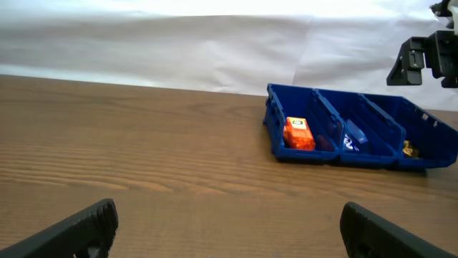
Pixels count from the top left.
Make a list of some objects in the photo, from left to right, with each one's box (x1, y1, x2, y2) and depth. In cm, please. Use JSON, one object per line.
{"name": "blue plastic bin", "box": [263, 84, 343, 161], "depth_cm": 49.5}
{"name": "orange box", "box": [283, 117, 316, 150], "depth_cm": 39.4}
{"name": "blue plastic bin", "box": [318, 90, 405, 166], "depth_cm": 40.0}
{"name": "blue packet", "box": [344, 133, 360, 153], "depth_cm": 42.0}
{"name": "blue packet", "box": [346, 119, 370, 153], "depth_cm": 42.8}
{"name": "blue plastic bin", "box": [365, 95, 458, 168], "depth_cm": 40.0}
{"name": "gold wrapped item", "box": [403, 140, 419, 158], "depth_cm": 42.7}

